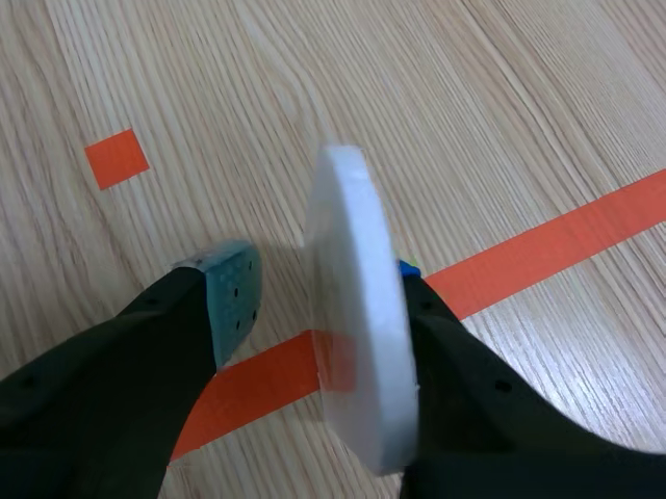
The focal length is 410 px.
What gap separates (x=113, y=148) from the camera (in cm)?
16.0

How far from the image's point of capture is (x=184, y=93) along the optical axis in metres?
0.17

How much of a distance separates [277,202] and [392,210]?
0.05 meters

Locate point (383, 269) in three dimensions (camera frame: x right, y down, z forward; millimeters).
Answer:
(8, 4, 71)

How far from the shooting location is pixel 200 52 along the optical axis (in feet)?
0.58

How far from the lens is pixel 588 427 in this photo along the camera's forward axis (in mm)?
145

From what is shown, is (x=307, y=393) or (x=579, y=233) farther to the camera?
(x=579, y=233)

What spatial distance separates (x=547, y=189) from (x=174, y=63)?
0.17 meters

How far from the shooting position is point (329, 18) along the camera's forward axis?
0.614 ft

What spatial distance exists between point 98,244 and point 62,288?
19 millimetres

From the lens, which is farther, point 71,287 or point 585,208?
point 585,208

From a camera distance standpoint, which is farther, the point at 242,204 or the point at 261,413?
the point at 242,204

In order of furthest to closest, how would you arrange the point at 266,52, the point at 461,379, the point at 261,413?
1. the point at 266,52
2. the point at 261,413
3. the point at 461,379

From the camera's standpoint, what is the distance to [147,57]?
17.3 cm

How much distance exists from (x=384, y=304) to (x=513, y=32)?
0.19 metres

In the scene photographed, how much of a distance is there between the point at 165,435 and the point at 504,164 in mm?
157

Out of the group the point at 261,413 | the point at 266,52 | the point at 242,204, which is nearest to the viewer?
the point at 261,413

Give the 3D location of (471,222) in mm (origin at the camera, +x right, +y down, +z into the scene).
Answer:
(54, -10, 164)

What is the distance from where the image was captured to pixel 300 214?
15.8cm

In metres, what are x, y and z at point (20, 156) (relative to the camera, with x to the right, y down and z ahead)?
(-0.124, -0.035, 0.156)

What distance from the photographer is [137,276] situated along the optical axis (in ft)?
0.48

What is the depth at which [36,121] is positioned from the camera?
0.16 meters

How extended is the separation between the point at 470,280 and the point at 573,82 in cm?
11.2
